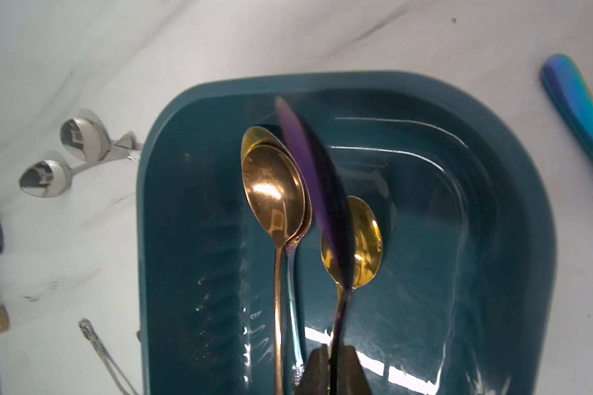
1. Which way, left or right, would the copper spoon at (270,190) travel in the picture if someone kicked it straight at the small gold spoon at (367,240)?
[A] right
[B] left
[A]
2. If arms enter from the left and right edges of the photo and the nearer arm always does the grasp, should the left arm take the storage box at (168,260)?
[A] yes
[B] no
[A]
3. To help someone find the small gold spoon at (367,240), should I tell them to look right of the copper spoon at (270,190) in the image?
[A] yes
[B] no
[A]
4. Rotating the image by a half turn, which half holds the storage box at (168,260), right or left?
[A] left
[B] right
[B]
